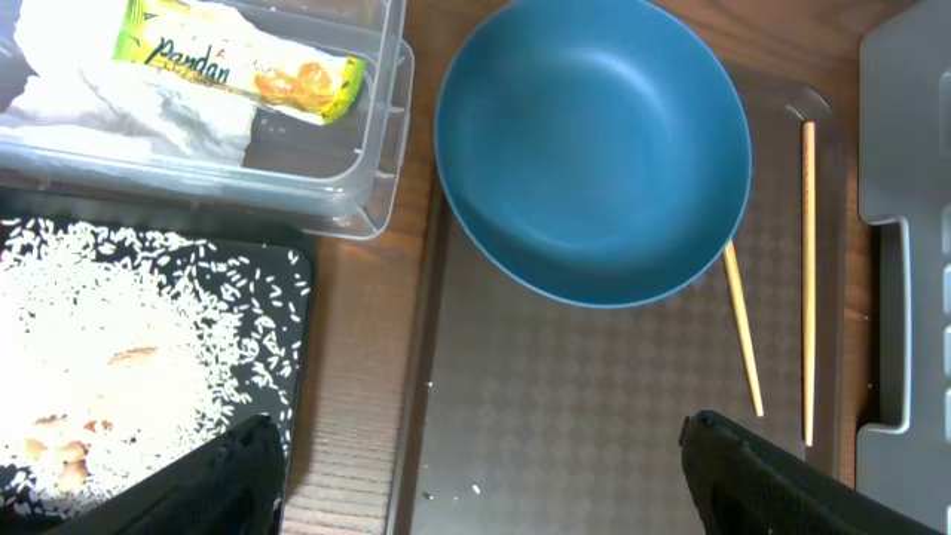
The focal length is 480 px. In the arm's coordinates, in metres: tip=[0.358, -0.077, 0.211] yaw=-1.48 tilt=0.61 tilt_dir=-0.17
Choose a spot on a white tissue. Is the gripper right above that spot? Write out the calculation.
White tissue: at (100, 106)
Where the gripper would land: (416, 366)
Gap right in the image ≈ -0.184 m
Gap up in the image ≈ 0.145 m
Image right, in the arm's axes = (cos(yaw), sin(yaw)) = (cos(-1.48), sin(-1.48)) = (0.091, -0.996)
Image up, in the arm's axes = (-sin(yaw), cos(yaw)) = (0.996, 0.091)
Move = gap right * image right + gap up * image up = -0.184 * (0.091, -0.996) + 0.145 * (0.996, 0.091) = (0.128, 0.196) m
Target = tip + move = (0.358, -0.077) + (0.128, 0.196) = (0.486, 0.119) m
Length of the move = sqrt(0.128^2 + 0.196^2) = 0.234 m
Lined up (within 0.02 m)? 0.234 >= 0.02, so no
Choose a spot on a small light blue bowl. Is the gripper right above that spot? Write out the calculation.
Small light blue bowl: at (596, 153)
Where the gripper would land: (416, 366)
Gap right in the image ≈ 0.121 m
Gap up in the image ≈ 0.148 m
Image right, in the arm's axes = (cos(yaw), sin(yaw)) = (cos(-1.48), sin(-1.48)) = (0.091, -0.996)
Image up, in the arm's axes = (-sin(yaw), cos(yaw)) = (0.996, 0.091)
Move = gap right * image right + gap up * image up = 0.121 * (0.091, -0.996) + 0.148 * (0.996, 0.091) = (0.158, -0.107) m
Target = tip + move = (0.358, -0.077) + (0.158, -0.107) = (0.516, -0.184) m
Length of the move = sqrt(0.158^2 + (-0.107)^2) = 0.191 m
Lined up (within 0.02 m)? 0.191 >= 0.02, so no
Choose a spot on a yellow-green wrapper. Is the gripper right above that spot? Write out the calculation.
Yellow-green wrapper: at (189, 37)
Where the gripper would land: (416, 366)
Gap right in the image ≈ -0.143 m
Gap up in the image ≈ 0.194 m
Image right, in the arm's axes = (cos(yaw), sin(yaw)) = (cos(-1.48), sin(-1.48)) = (0.091, -0.996)
Image up, in the arm's axes = (-sin(yaw), cos(yaw)) = (0.996, 0.091)
Move = gap right * image right + gap up * image up = -0.143 * (0.091, -0.996) + 0.194 * (0.996, 0.091) = (0.180, 0.160) m
Target = tip + move = (0.358, -0.077) + (0.180, 0.160) = (0.538, 0.083) m
Length of the move = sqrt(0.180^2 + 0.160^2) = 0.241 m
Lined up (within 0.02 m)? 0.241 >= 0.02, so no
